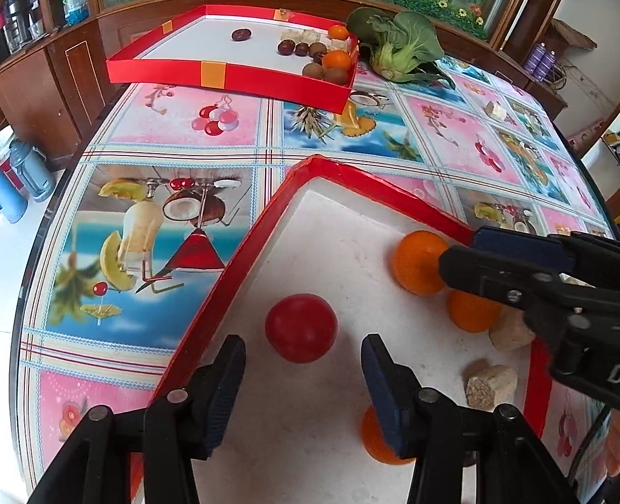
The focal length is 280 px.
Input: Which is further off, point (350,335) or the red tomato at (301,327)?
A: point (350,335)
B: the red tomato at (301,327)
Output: A
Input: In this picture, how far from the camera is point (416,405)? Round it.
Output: 3 inches
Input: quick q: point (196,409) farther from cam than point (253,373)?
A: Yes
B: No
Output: B
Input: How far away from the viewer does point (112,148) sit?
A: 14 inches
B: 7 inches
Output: B
